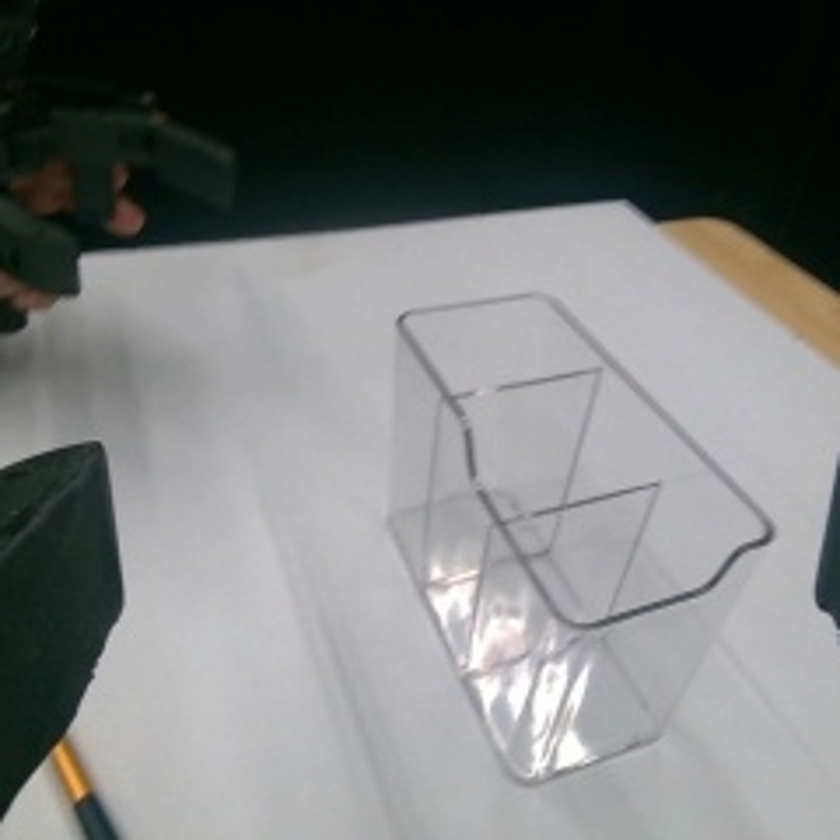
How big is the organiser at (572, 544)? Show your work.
True span ≈ 15.1 cm
Opposite edges: (475, 302), (669, 714)
Apparent span = √((669 - 475)² + (714 - 302)²) = 455 px
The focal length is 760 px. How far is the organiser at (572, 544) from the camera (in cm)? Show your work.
Depth = focal length × true span / apparent span = 760 × 15.1 / 455 = 25.2 cm
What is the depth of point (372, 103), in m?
1.024
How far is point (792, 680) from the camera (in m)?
0.278
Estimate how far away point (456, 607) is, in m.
0.259
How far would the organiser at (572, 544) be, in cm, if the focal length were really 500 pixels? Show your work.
Depth = focal length × true span / apparent span = 500 × 15.1 / 455 = 16.6 cm
